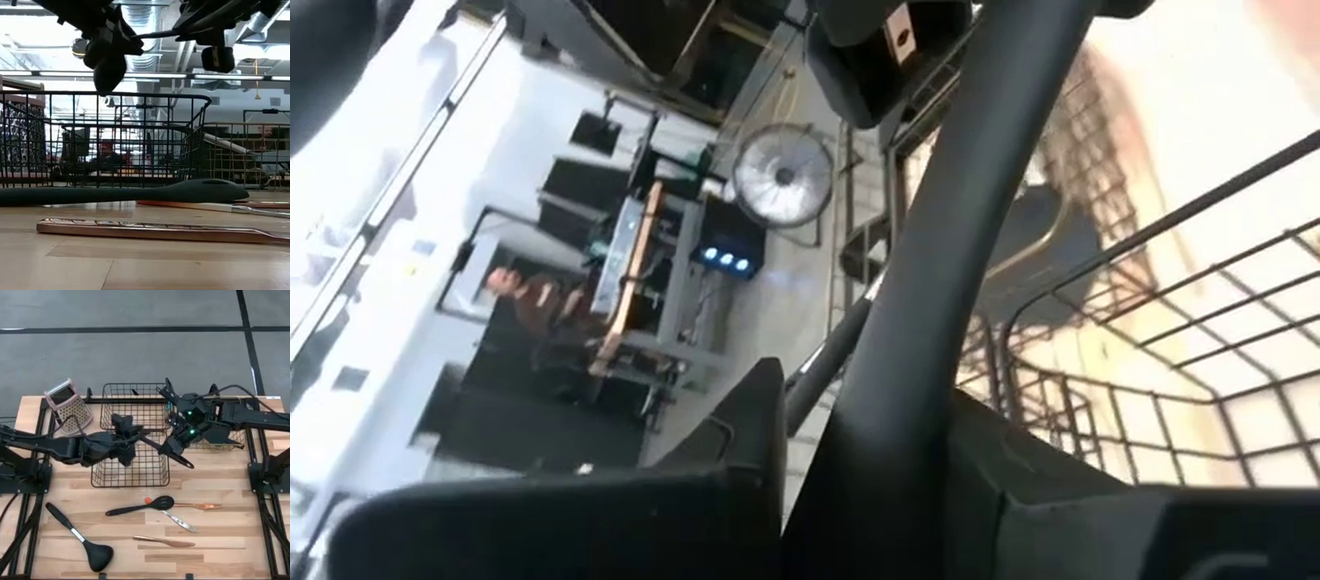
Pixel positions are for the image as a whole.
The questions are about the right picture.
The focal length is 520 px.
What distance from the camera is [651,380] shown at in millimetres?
3935

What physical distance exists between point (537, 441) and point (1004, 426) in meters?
4.491

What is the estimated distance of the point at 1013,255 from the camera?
16.89 inches

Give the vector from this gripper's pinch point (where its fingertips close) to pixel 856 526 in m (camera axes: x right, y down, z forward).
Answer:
(-0.002, 0.018, -0.026)

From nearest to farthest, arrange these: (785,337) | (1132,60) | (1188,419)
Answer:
1. (1188,419)
2. (1132,60)
3. (785,337)

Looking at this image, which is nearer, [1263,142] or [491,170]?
[1263,142]

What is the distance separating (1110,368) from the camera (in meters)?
0.326

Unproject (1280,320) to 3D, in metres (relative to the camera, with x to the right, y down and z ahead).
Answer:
(0.233, 0.013, 0.254)

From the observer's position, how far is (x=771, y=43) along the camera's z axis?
182.50 inches

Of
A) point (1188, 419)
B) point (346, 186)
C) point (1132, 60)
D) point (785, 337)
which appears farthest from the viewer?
point (346, 186)

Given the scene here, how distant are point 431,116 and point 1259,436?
5.020m

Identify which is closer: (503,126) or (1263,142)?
(1263,142)

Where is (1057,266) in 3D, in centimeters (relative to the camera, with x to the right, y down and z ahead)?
(18.5, -2.1, 38.6)

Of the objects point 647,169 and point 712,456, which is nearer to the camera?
point 712,456

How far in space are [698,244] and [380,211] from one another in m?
2.358

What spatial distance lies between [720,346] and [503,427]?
170.6cm

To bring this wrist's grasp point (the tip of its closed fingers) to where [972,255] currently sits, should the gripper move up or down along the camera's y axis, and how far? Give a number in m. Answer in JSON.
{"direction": "up", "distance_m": 0.026}

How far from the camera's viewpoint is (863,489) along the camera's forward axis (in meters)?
0.084

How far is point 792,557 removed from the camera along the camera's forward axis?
0.281ft

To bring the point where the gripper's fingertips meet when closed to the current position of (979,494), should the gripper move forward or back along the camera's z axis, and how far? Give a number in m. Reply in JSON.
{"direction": "back", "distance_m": 0.035}

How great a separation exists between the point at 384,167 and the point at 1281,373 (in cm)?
494.8

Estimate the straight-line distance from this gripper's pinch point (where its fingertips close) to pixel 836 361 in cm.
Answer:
25.2

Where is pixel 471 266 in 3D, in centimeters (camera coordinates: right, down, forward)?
(-254.5, -21.6, 389.6)

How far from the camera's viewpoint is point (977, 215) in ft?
0.294

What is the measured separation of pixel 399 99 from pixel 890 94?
5.005 metres

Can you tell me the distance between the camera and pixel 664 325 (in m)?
3.465

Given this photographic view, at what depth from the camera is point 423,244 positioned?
3801mm
